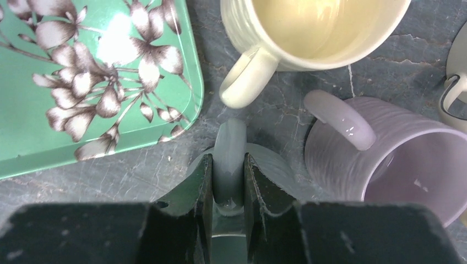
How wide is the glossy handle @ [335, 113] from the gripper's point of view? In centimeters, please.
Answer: 1.7 cm
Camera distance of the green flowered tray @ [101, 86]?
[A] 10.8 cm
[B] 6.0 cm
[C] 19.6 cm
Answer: C
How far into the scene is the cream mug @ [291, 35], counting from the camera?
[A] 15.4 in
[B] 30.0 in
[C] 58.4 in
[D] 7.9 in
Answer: D
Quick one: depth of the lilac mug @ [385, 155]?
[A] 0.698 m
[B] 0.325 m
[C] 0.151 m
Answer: C
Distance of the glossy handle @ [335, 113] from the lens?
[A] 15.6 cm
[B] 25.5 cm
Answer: A
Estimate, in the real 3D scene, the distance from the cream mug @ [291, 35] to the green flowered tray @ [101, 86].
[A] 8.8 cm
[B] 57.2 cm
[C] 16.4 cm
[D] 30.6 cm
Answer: C
